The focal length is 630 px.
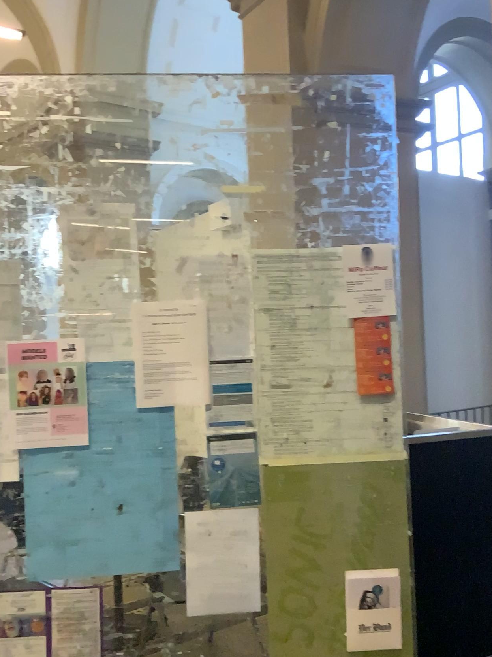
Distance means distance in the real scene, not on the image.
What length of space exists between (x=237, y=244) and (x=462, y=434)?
5.05ft

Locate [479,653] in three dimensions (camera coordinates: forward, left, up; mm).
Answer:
(2744, -1026, -1426)

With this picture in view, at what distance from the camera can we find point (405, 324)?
446cm

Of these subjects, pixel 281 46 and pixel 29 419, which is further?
pixel 281 46

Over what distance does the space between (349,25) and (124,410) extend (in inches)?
130

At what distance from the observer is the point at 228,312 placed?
5.99 feet

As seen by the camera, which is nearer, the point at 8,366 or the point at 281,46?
the point at 8,366

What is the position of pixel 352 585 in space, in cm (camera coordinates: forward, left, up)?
(178, -30, -73)

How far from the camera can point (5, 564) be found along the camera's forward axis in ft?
5.79

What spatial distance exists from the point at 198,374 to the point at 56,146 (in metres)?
0.76

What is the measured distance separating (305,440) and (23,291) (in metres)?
0.90

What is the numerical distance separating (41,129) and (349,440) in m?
1.25

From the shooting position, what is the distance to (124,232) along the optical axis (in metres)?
1.80

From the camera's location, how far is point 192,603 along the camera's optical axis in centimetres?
179

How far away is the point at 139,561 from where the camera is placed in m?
1.78

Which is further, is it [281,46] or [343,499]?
[281,46]

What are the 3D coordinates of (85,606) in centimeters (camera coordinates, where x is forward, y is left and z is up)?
(177, 45, -78)

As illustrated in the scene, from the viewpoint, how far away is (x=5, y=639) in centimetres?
175

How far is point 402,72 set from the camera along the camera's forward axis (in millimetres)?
4201

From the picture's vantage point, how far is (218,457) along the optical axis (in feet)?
5.93

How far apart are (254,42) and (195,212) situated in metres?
3.33
